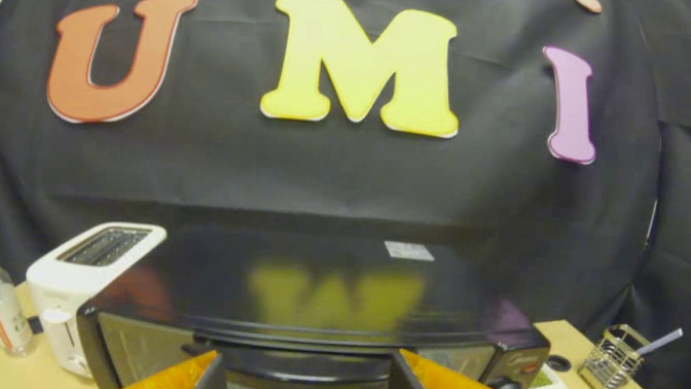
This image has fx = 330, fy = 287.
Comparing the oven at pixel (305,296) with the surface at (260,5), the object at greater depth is the surface at (260,5).
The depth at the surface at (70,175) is 46.3cm.
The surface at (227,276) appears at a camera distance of 24.1cm.
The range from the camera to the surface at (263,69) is 52.8cm.
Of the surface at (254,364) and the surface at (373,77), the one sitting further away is the surface at (373,77).
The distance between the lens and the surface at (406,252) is 35.5cm.
